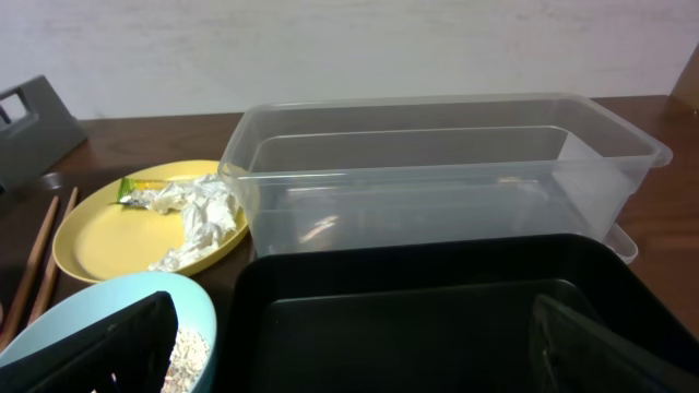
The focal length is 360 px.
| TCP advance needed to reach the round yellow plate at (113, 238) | 9 in. |
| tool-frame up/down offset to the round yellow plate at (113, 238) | 4 in down. |
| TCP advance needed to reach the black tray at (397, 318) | 5 in. |
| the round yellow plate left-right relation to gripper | Left. |
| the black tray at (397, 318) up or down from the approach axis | Down. |
